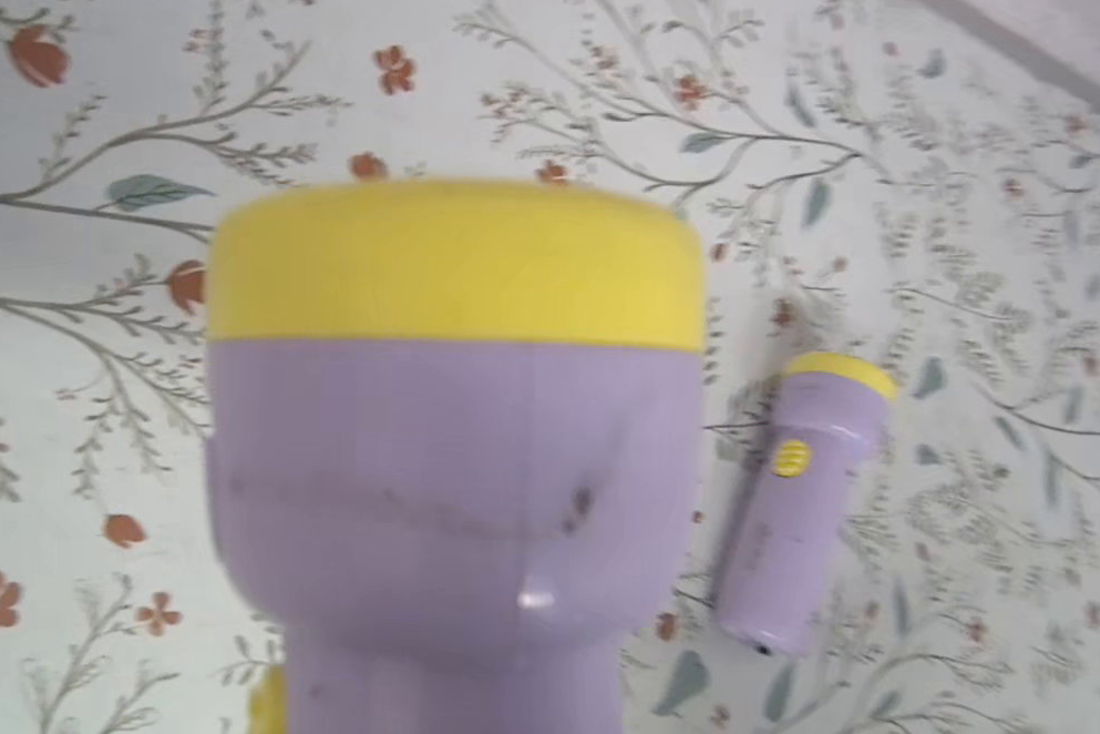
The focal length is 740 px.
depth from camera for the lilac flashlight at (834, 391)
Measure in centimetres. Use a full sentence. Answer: The distance from the camera to the lilac flashlight at (834, 391) is 31.5 cm.
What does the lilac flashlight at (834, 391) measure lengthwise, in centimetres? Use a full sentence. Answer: From one end to the other, the lilac flashlight at (834, 391) is roughly 12.2 cm.
